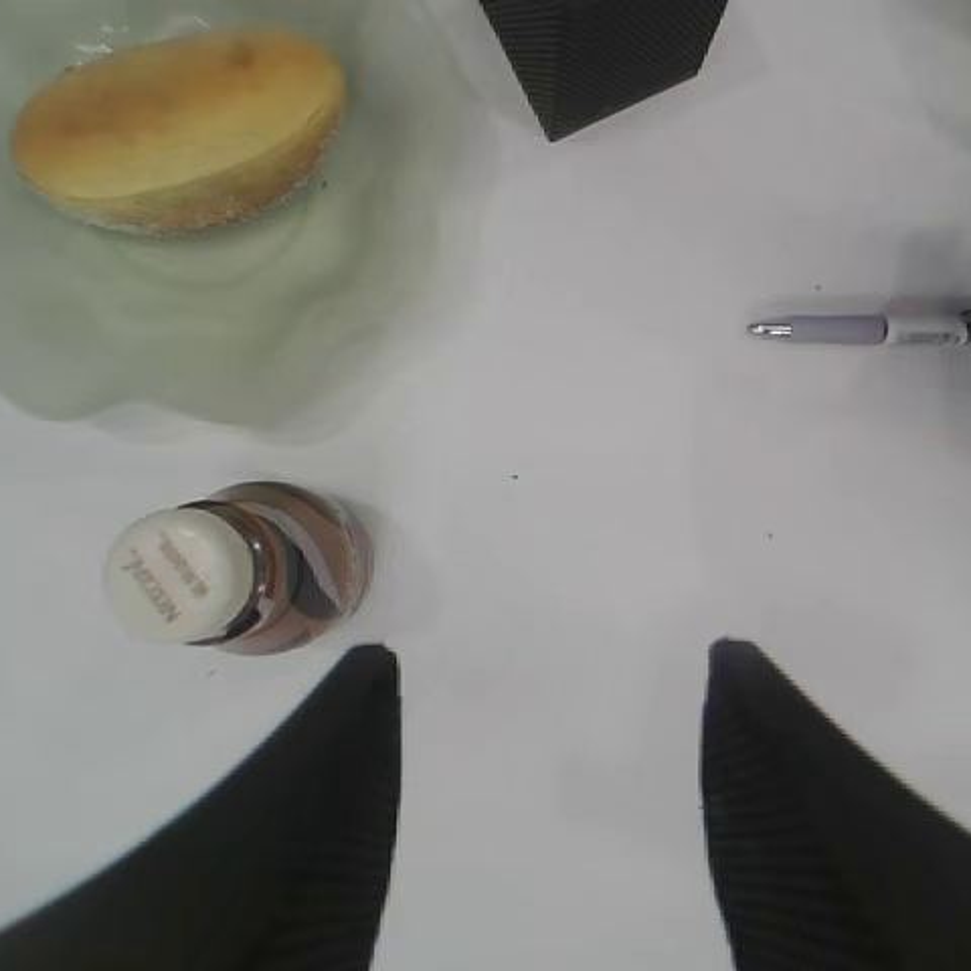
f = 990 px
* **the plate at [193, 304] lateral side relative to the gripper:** Left.
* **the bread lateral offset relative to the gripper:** 12.6 centimeters left.
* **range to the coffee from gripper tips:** 14.6 centimeters.
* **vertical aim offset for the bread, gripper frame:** 5.3 centimeters up.
